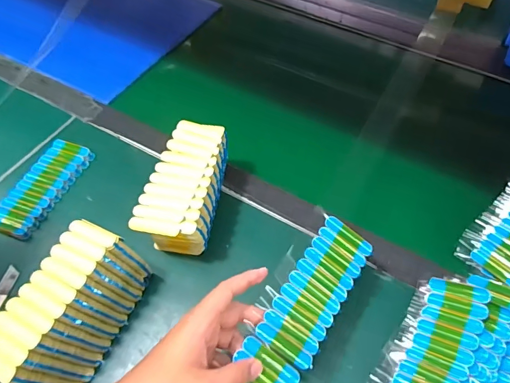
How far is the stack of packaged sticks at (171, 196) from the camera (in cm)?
51.9
